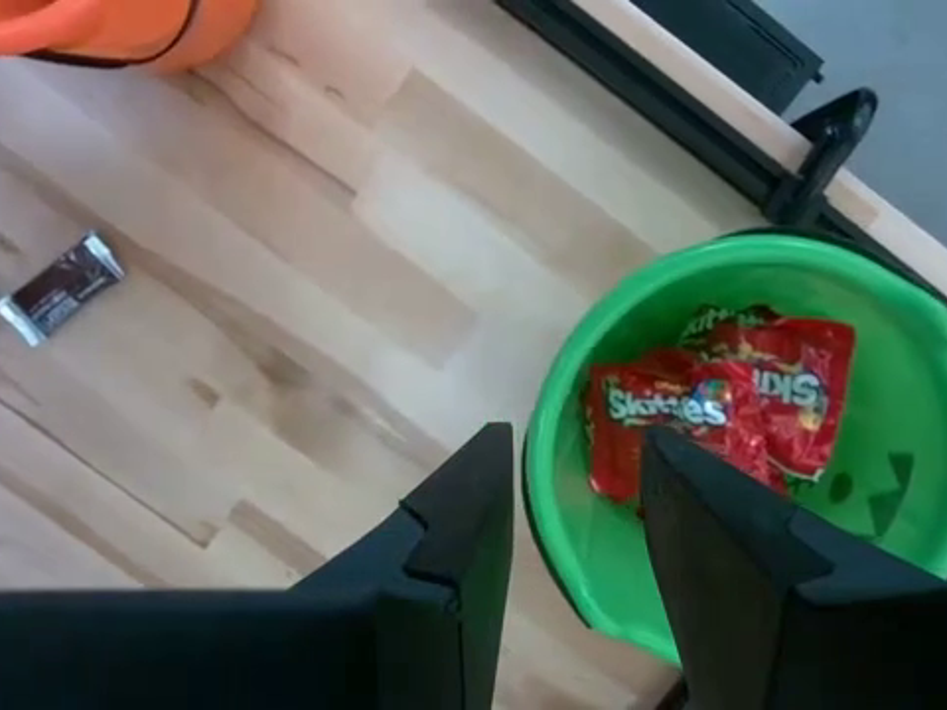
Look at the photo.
alignment move for the green plastic bucket seen at column 900, row 490?
right by 0.144 m / down by 0.093 m
I'm aiming for the orange bucket seen at column 164, row 36: left or right from here?
left
Question for the scene: gripper goes 0.08 m ahead in its facing direction — is the green plastic bucket seen at column 900, row 490 still beyond it?
yes
How far is the orange bucket seen at column 164, row 36 from me, looking through this camera?
0.272 m
